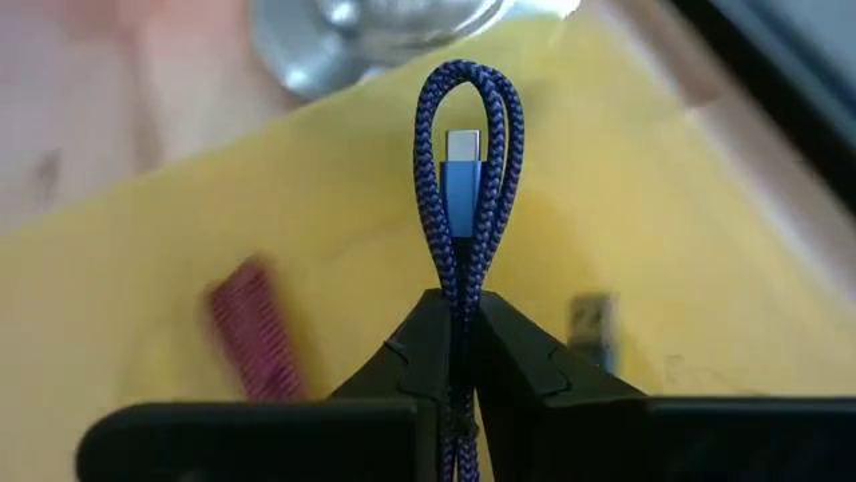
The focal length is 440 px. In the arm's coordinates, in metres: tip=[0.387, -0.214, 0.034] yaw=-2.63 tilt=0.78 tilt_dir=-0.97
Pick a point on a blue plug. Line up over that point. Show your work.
Blue plug: pixel (462, 273)
Spot straight below the gripper: (466, 345)
Error right in the image ≈ -0.001 m
Error up in the image ≈ 0.006 m
Image right, in the arm's axes = (cos(yaw), sin(yaw)) = (cos(-2.63), sin(-2.63)) = (-0.872, -0.490)
Image up, in the arm's axes = (-sin(yaw), cos(yaw)) = (0.490, -0.872)
Move = error right · image right + error up · image up = -0.001 · (-0.872, -0.490) + 0.006 · (0.490, -0.872) = (0.004, -0.005) m
Target = tip + move = (0.387, -0.214) + (0.004, -0.005) = (0.391, -0.219) m
Length of the move = √(0.004² + (-0.005)²) = 0.006 m
Lined up before moving (within 0.02 m)? 0.006 < 0.02, so yes
